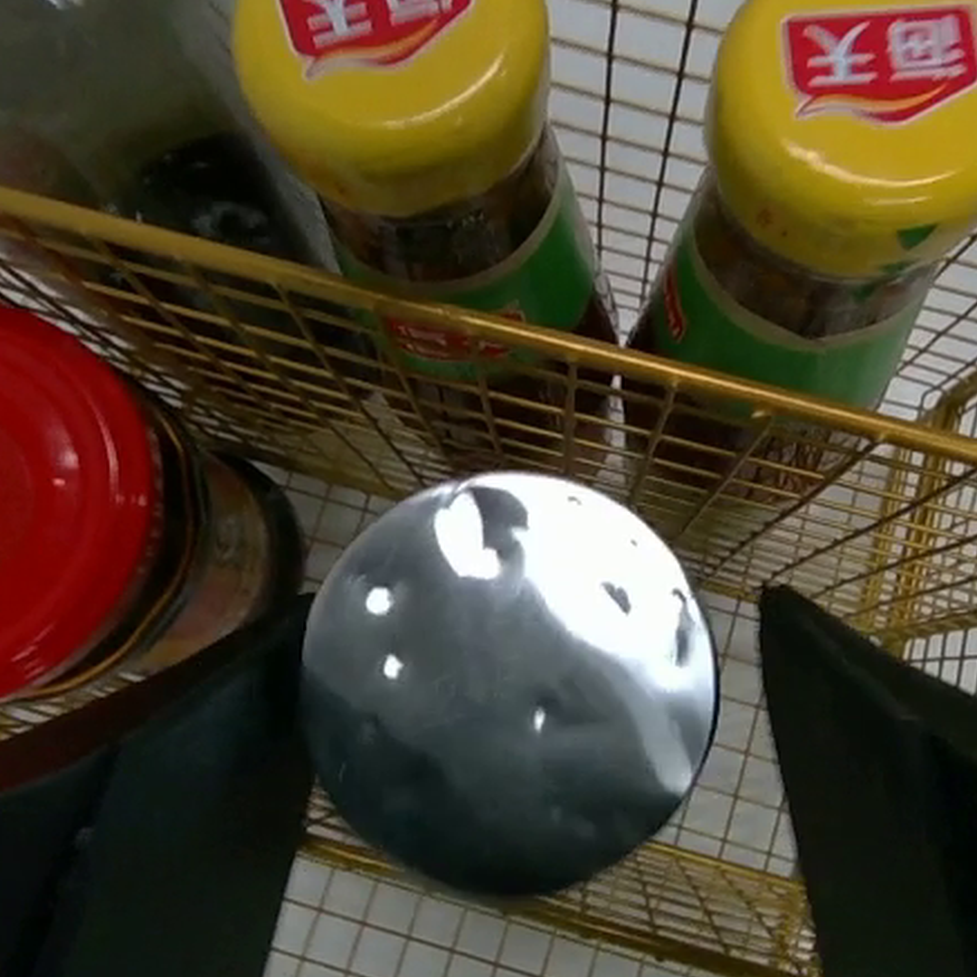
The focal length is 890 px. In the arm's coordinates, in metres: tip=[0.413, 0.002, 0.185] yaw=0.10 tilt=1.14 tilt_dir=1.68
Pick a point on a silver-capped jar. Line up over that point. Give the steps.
Silver-capped jar: pixel (508, 667)
Spot straight below the gripper: (547, 608)
Error right in the picture ~ -0.002 m
Error up in the picture ~ -0.013 m
Picture right, in the arm's axes = (cos(yaw), sin(yaw)) = (cos(0.10), sin(0.10)) = (0.995, 0.100)
Picture up, in the arm's axes = (-sin(yaw), cos(yaw)) = (-0.100, 0.995)
Move = error right * picture right + error up * picture up = -0.002 * (0.995, 0.100) + (-0.013) * (-0.100, 0.995) = (-0.001, -0.013) m
Target = tip + move = (0.413, 0.002) + (-0.001, -0.013) = (0.412, -0.011) m
Length of the move = sqrt((-0.001)**2 + (-0.013)**2) = 0.013 m
Lined up to begin with (within 0.02 m)? 0.013 < 0.02, so yes
